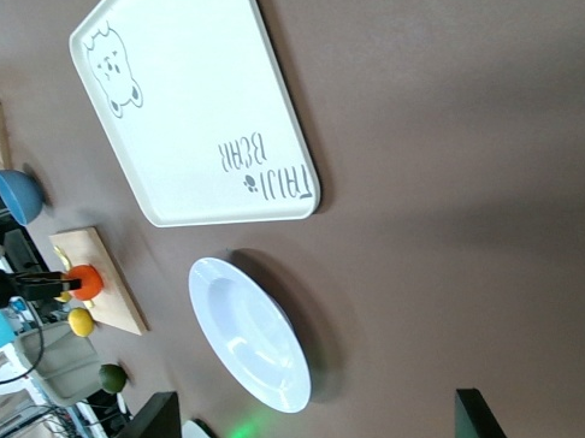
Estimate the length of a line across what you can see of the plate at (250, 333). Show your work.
Actual size: about 21.8 cm
Edge pixels: (194, 262), (305, 406)
Apparent size = sqrt((305 - 194)^2 + (406 - 262)^2) = 182 px
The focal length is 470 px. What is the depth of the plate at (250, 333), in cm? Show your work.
Distance from the camera = focal length * actual size / apparent size = 470 * 21.8 / 182 = 56.3 cm
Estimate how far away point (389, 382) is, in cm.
47.2
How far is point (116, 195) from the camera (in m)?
0.753
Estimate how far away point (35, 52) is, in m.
0.721
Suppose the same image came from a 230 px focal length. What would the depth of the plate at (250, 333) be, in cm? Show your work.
Distance from the camera = focal length * actual size / apparent size = 230 * 21.8 / 182 = 27.5 cm
